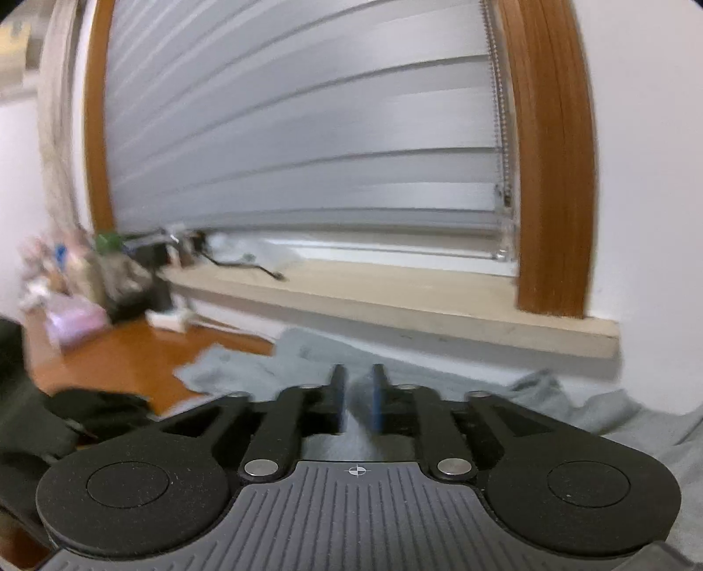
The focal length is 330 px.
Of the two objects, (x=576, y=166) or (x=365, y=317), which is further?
(x=365, y=317)

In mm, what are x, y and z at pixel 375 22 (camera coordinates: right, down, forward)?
(22, -382, 344)

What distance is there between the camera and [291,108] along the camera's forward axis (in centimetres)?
46.3

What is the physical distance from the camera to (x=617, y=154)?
214 millimetres

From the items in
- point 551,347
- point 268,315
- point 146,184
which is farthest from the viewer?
point 146,184

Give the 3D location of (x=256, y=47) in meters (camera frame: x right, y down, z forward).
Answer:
(-0.187, -0.446, 0.447)

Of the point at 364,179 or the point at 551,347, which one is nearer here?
the point at 551,347

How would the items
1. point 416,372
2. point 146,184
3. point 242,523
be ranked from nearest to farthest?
point 242,523, point 416,372, point 146,184

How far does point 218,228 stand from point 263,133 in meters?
0.238

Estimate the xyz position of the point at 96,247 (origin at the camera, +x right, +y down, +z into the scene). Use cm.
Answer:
(-72.8, -12.9, 68.6)

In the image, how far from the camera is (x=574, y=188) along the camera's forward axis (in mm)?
240

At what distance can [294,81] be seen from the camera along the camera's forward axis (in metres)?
0.441

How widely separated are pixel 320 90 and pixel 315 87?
0.011 meters

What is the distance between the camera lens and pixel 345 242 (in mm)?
515

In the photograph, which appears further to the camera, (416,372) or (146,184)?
(146,184)

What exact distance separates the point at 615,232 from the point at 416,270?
273 mm

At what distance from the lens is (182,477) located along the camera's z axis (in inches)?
1.85

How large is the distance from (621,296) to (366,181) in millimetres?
356

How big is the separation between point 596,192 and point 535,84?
115mm

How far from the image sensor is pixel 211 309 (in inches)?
24.03

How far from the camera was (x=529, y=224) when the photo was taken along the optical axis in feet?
0.911

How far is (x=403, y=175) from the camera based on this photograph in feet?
1.362

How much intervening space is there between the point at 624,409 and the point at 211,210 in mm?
772
